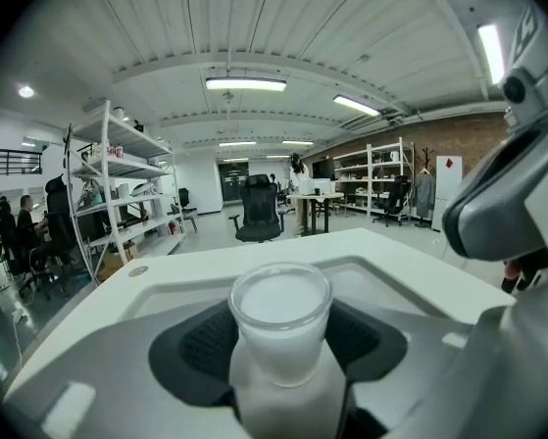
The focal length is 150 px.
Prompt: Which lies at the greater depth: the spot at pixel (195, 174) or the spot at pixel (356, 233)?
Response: That's the spot at pixel (195, 174).

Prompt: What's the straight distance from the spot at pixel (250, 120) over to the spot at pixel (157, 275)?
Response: Roughly 301 centimeters in a straight line.

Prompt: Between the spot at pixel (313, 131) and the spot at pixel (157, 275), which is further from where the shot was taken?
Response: The spot at pixel (313, 131) is further.

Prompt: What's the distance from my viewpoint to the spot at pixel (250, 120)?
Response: Somewhere near 248 centimeters.

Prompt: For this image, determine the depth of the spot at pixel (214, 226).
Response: Looks like 289 centimeters.

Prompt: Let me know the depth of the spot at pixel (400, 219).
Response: 200 centimeters.

